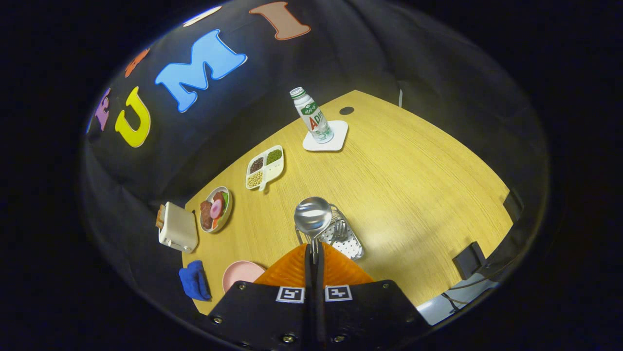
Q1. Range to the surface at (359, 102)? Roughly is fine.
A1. 22 inches.

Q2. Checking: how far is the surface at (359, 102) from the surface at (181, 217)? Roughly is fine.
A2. 36 inches.

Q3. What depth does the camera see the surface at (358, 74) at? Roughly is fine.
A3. 21 inches.

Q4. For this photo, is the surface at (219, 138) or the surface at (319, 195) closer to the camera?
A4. The surface at (319, 195).

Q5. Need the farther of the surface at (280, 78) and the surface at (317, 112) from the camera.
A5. The surface at (280, 78).

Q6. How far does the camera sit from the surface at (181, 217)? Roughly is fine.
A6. 19 inches.

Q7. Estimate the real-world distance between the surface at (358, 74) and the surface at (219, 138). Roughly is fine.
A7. 28 inches.

